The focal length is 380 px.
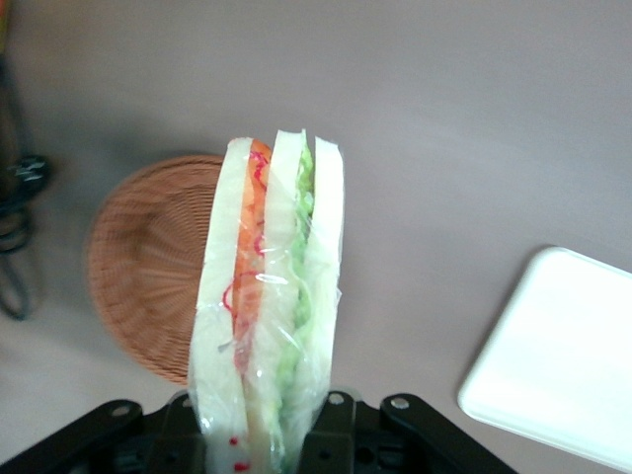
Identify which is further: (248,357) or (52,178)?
(52,178)

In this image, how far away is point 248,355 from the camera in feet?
0.341

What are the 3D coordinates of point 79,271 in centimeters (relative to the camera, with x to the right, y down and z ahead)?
(-31.6, 3.8, 50.2)

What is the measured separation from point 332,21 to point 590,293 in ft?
1.516

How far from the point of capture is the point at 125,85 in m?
0.443

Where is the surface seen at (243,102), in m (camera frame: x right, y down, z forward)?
(-0.088, -0.163, 0.445)

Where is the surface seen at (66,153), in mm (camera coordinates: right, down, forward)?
(-307, -108, 464)

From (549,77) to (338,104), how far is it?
9.45 inches

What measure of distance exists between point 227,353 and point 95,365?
0.543 m

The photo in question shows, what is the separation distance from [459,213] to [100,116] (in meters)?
0.449

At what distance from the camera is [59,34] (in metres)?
0.430

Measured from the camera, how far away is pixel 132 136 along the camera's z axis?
1.499ft

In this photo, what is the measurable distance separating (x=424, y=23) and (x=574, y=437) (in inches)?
23.26

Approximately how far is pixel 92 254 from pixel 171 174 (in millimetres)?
134

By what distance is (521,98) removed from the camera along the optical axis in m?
0.436

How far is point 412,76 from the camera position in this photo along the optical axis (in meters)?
0.433

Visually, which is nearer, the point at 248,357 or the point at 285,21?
the point at 248,357

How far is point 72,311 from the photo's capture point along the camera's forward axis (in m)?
0.518

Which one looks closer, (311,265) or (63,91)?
(311,265)

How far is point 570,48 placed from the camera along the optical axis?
0.422 meters

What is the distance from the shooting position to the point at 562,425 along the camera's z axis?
0.540m

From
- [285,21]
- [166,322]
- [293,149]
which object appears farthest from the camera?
[166,322]

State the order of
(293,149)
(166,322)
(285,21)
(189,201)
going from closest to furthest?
(293,149)
(285,21)
(189,201)
(166,322)
